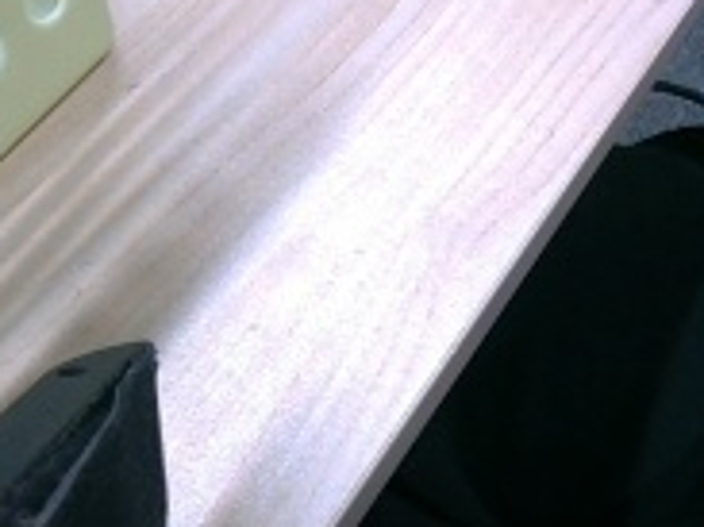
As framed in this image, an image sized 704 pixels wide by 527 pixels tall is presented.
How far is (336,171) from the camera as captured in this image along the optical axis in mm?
151

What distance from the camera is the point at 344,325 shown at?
0.442 ft

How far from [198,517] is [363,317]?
0.040 metres

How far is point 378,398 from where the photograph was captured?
0.419ft

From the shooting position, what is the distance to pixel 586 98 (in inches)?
6.28

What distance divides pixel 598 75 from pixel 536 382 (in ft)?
0.377

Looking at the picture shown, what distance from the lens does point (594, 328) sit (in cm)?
25.6

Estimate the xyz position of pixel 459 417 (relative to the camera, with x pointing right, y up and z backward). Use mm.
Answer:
(33, -47, -248)

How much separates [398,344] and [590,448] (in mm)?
133

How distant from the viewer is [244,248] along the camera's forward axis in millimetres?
143

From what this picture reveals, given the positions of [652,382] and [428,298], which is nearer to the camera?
[428,298]

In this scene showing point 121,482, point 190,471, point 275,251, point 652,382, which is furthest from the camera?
point 652,382

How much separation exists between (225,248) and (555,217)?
2.32 inches

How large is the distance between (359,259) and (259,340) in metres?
0.022

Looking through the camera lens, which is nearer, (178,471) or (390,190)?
(178,471)

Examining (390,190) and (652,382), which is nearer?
(390,190)

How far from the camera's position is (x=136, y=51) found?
16.6cm

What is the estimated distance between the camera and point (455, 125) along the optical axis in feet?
0.513

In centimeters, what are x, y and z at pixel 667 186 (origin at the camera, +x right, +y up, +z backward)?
(10.6, 2.6, -27.7)

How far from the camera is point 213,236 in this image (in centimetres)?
14.4

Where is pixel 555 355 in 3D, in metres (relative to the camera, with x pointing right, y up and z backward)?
(0.063, -0.029, -0.254)

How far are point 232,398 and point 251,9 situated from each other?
3.28 inches

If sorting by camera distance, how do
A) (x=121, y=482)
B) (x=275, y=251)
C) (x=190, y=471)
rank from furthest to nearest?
(x=275, y=251), (x=190, y=471), (x=121, y=482)
